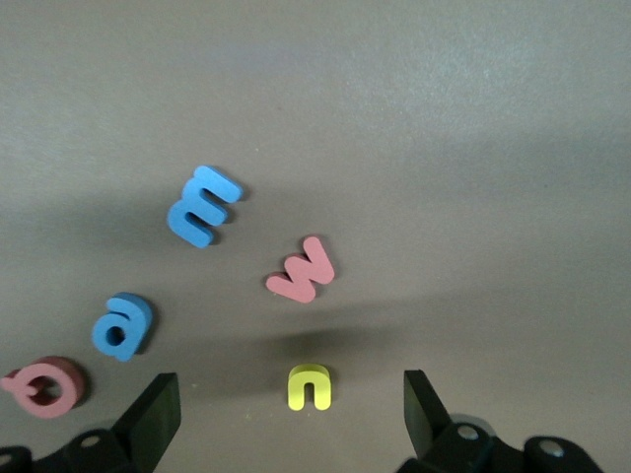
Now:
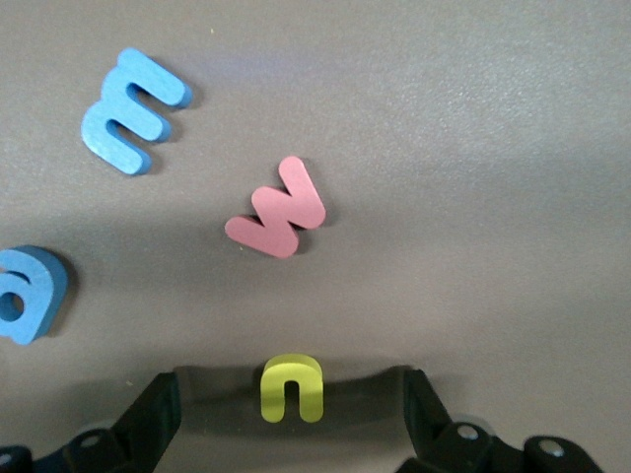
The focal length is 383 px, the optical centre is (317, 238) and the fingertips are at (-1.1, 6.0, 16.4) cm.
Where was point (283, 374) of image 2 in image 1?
[303, 378]
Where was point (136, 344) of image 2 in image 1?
[199, 358]
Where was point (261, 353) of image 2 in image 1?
[288, 363]
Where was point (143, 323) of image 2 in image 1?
[204, 345]
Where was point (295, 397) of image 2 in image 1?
[311, 393]
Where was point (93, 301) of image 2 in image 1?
[170, 330]
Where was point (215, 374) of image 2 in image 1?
[255, 378]
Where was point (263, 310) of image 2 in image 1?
[291, 335]
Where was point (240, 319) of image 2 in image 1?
[273, 341]
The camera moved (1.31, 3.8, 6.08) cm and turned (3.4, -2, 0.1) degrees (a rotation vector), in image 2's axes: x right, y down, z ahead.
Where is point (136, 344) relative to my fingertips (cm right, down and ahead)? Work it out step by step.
Match in image 1: (199, 358)
Lens distortion: small
Corrected for the turn = (199, 358) rotated by (-3.4, 2, -0.1) degrees = (211, 382)
Shift in x = 211 − 136 = 75 px
Pixels from centre = 211 − 317 = -106 px
Depth = (focal length × move right − pixels from centre × move ahead) ÷ shift = (383 × 1.31 − (-106) × 6.08) ÷ 75 = (501.73 − (-644.48)) ÷ 75 = 1146.21 ÷ 75 = 15.3 cm
Right of the camera = (x − centre x) × depth ÷ focal length = (136 − 317) × 15.3 ÷ 383 = -7.2 cm
Down from the camera = (y − centre y) × depth ÷ focal length = (344 − 238) × 15.3 ÷ 383 = 4.2 cm
From the fingertips = (right, down, depth) − fingertips = (-7.2, 4.2, 15.3) − (-1.1, 6.0, 16.4) = (-6.1, -1.8, -1.1) cm
Is that point where the fingertips would close? no
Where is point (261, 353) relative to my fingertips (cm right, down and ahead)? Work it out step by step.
Match in image 1: (288, 363)
Lens distortion: small
Corrected for the turn = (288, 363) rotated by (-3.4, 2, -0.1) degrees = (301, 388)
Shift in x = 301 − 261 = 40 px
Pixels from centre = 301 − 317 = -16 px
Depth = (focal length × move right − pixels from centre × move ahead) ÷ shift = (383 × 1.31 − (-16) × 6.08) ÷ 40 = (501.73 − (-97.28)) ÷ 40 = 599.01 ÷ 40 = 15.0 cm
Right of the camera = (x − centre x) × depth ÷ focal length = (261 − 317) × 15.0 ÷ 383 = -2.2 cm
Down from the camera = (y − centre y) × depth ÷ focal length = (353 − 238) × 15.0 ÷ 383 = 4.5 cm
From the fingertips = (right, down, depth) − fingertips = (-2.2, 4.5, 15.0) − (-1.1, 6.0, 16.4) = (-1.1, -1.5, -1.4) cm
Is that point where the fingertips would close? maybe
